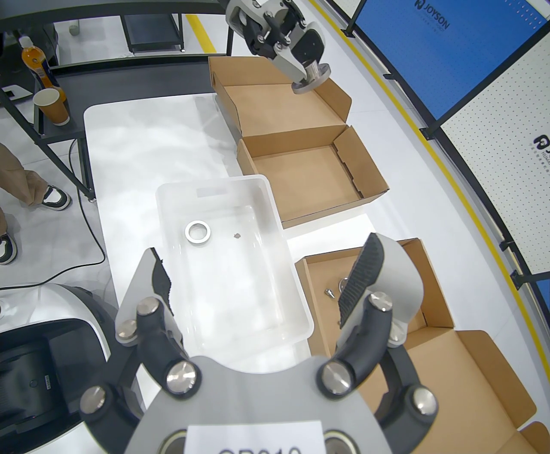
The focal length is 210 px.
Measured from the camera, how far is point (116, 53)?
124.9 cm

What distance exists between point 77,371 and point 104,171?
58.2 centimetres

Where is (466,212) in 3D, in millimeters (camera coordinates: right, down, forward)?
(1626, -109, 1595)

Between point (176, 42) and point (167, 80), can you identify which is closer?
point (167, 80)

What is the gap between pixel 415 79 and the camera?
1677 mm

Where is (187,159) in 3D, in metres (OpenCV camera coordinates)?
(-0.182, -0.148, 0.467)

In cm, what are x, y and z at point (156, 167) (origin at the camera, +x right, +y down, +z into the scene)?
(-23.9, -12.3, 44.1)

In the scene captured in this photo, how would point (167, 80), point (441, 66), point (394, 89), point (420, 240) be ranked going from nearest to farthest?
point (420, 240) < point (167, 80) < point (441, 66) < point (394, 89)

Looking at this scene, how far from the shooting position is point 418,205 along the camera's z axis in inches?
58.29

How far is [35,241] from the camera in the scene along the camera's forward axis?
2.874ft

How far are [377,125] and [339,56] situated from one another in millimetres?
791

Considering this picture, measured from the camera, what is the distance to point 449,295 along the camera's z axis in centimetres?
128.0

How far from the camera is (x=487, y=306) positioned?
51.96 inches

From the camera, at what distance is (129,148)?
440 millimetres

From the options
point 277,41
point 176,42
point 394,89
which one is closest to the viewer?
point 277,41

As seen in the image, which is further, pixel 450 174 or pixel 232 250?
pixel 450 174

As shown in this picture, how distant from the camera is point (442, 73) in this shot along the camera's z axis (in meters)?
1.500

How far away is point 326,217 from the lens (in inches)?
19.90

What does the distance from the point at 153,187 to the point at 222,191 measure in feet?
0.480

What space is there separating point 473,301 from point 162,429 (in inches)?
76.88

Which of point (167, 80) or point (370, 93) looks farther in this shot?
point (370, 93)

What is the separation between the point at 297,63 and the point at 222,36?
71.21 inches
